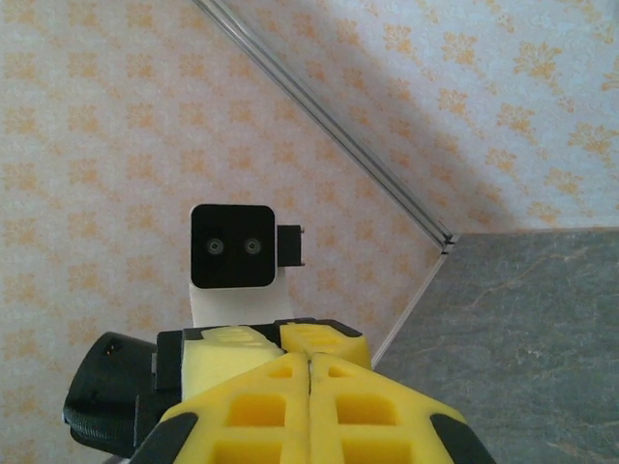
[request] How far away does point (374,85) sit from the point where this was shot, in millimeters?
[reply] Approximately 651 mm.
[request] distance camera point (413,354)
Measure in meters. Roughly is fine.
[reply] 0.69 m.
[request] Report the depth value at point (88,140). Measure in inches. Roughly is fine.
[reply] The camera is 26 in from point (88,140).
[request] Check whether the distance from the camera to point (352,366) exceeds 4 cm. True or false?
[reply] True
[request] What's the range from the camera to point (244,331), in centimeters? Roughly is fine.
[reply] About 14 cm.
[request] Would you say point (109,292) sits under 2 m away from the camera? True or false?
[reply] True
